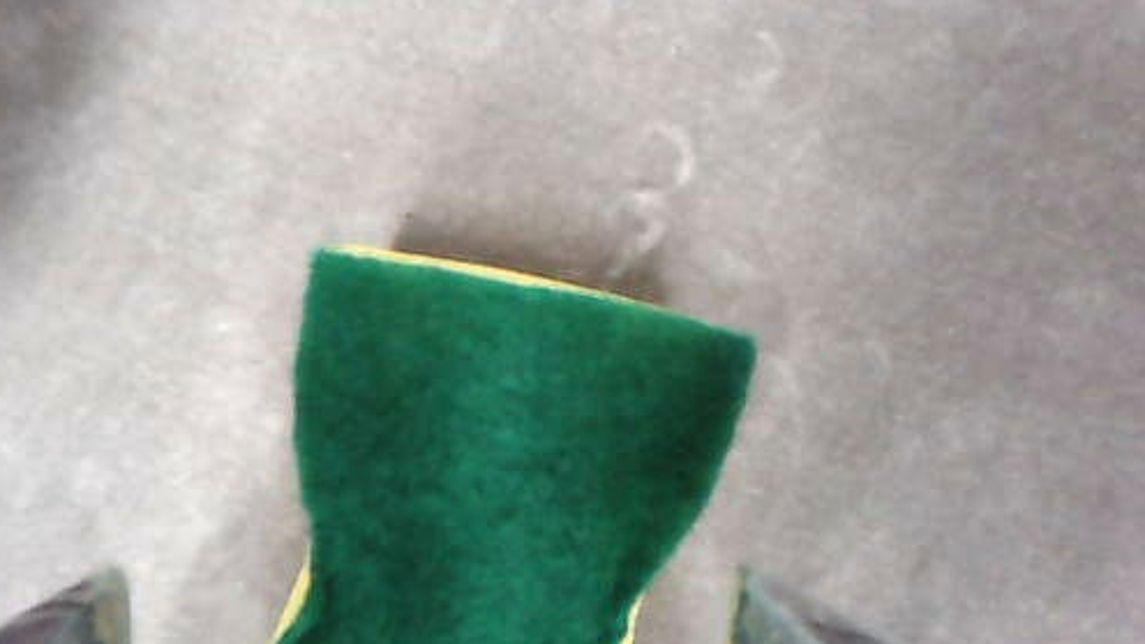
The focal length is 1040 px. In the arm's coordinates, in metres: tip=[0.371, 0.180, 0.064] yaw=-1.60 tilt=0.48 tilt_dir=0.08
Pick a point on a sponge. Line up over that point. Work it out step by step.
Sponge: pixel (513, 437)
Spot straight below the gripper: (436, 584)
Error right in the image ≈ 0.011 m
Error up in the image ≈ 0.021 m
Image right, in the arm's axes = (cos(yaw), sin(yaw)) = (cos(-1.60), sin(-1.60)) = (-0.029, -1.000)
Image up, in the arm's axes = (-sin(yaw), cos(yaw)) = (1.000, -0.029)
Move = error right * image right + error up * image up = 0.011 * (-0.029, -1.000) + 0.021 * (1.000, -0.029) = (0.021, -0.012) m
Goal = tip + move = (0.371, 0.180) + (0.021, -0.012) = (0.392, 0.168) m
Length of the move = sqrt(0.021^2 + (-0.012)^2) = 0.024 m
Lined up before moving (within 0.02 m)? 0.024 >= 0.02, so no
